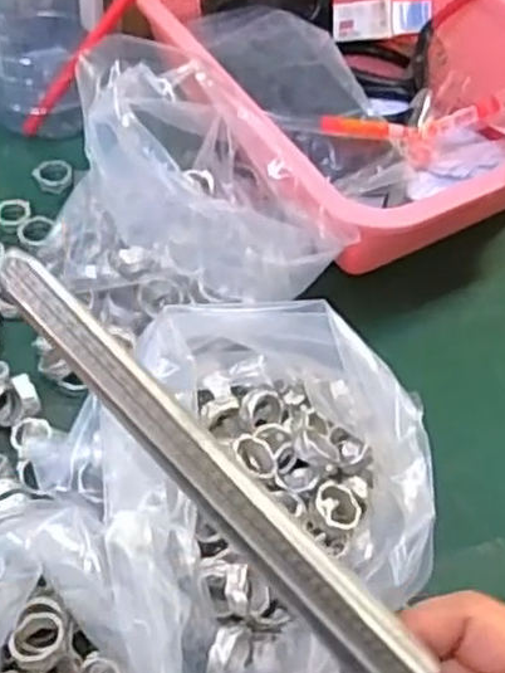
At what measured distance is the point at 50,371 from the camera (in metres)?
0.436

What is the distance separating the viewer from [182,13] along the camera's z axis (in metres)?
0.588

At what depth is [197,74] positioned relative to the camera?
0.453m

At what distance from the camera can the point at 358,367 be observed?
31.4 cm

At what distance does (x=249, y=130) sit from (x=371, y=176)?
109mm

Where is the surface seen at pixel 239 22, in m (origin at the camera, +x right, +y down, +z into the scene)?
(-0.009, -0.224, 0.594)

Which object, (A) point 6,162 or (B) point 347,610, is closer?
(B) point 347,610

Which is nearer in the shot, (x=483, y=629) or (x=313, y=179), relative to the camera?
(x=483, y=629)

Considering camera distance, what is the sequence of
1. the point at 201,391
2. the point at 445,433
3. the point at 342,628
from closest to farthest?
1. the point at 342,628
2. the point at 201,391
3. the point at 445,433

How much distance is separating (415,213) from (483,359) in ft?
0.303

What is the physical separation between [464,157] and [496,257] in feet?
0.217

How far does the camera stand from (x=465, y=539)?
0.406 m

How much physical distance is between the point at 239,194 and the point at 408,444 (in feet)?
0.699

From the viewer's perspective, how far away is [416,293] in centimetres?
50.0

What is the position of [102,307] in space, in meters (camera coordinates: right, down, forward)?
(-0.077, -0.015, 0.435)

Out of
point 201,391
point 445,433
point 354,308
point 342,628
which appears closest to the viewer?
point 342,628

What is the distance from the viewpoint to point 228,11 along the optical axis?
23.66 inches

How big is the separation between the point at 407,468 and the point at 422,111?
31.3cm

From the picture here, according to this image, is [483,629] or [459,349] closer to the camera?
[483,629]

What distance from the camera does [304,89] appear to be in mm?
538

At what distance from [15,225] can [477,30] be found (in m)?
0.332

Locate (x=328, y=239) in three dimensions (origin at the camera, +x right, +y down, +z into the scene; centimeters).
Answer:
(3.9, -4.9, 42.8)

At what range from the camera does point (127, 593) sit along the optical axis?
0.306 metres
